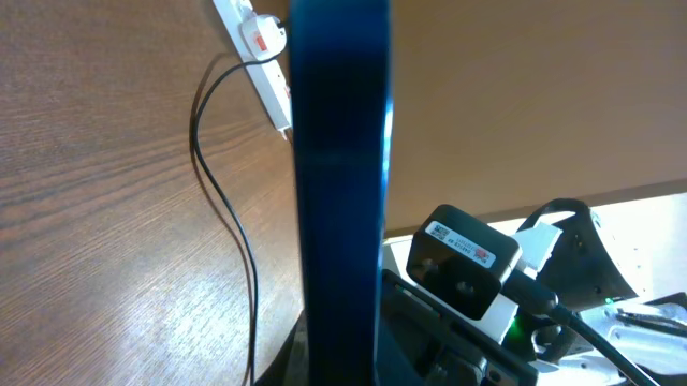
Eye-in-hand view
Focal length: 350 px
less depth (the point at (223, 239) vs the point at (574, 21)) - The point at (223, 239).
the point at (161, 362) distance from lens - 26.1 cm.
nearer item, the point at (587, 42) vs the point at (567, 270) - The point at (567, 270).
